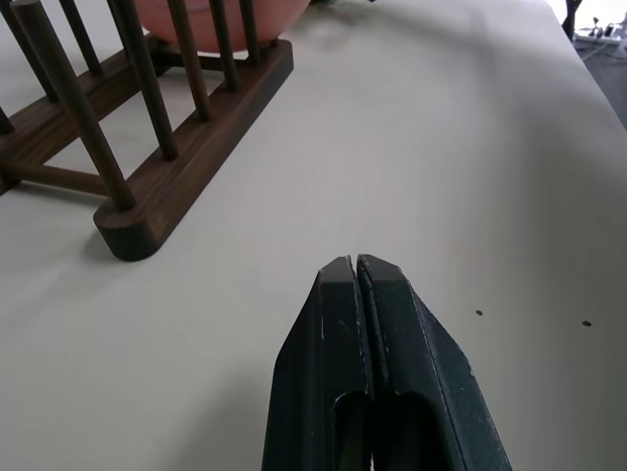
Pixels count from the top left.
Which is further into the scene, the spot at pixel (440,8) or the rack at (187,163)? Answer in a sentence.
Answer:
The spot at pixel (440,8) is the farther one.
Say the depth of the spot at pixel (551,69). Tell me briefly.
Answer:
313 millimeters from the camera.
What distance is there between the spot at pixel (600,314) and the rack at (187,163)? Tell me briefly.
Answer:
Roughly 196 millimeters.
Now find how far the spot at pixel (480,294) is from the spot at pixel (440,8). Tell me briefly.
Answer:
Looks like 379 millimeters.
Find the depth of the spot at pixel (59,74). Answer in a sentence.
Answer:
Its depth is about 143 millimeters.
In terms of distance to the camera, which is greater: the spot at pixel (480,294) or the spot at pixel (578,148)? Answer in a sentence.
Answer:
The spot at pixel (578,148) is further.
